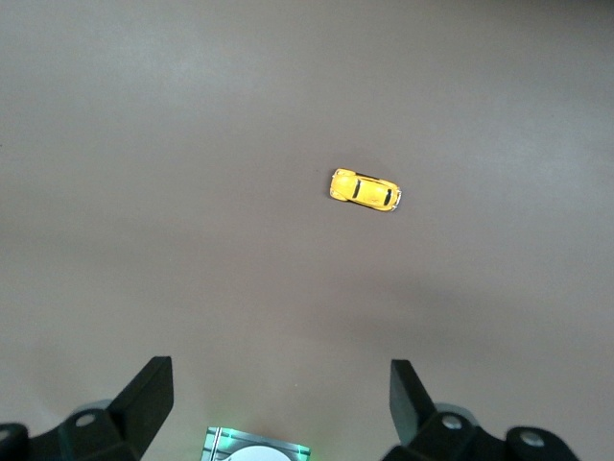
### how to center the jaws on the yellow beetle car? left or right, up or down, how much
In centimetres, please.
right: 7.7, up: 8.1

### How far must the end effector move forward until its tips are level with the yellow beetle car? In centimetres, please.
41.4

